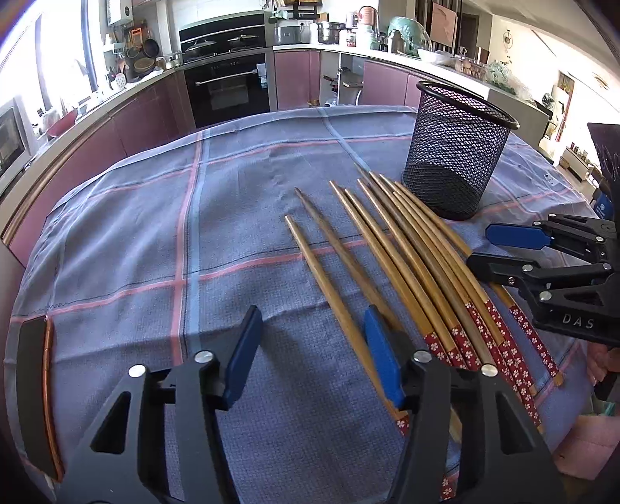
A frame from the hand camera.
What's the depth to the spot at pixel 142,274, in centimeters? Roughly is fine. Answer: Close to 14 centimeters.
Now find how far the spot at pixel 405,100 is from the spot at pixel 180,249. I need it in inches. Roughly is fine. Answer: My estimate is 44 inches.
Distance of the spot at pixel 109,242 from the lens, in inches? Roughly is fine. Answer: 6 inches, roughly.
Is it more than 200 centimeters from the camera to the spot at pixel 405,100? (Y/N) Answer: N
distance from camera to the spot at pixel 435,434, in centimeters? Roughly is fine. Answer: Maybe 4 centimeters.
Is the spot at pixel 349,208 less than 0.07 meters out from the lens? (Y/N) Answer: N
